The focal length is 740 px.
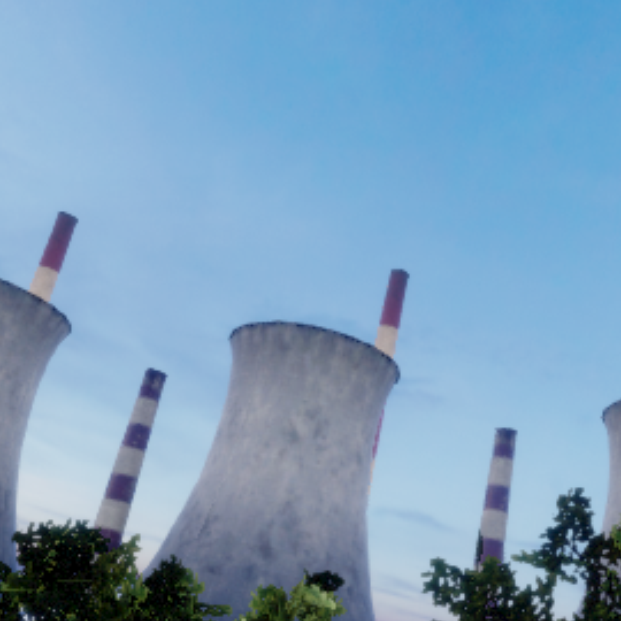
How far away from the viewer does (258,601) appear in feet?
57.4

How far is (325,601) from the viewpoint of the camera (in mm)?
17382

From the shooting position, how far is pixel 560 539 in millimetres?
16480

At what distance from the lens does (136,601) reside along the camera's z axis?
18.3 metres

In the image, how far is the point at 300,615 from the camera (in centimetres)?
1787

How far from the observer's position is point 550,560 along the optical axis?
54.6ft
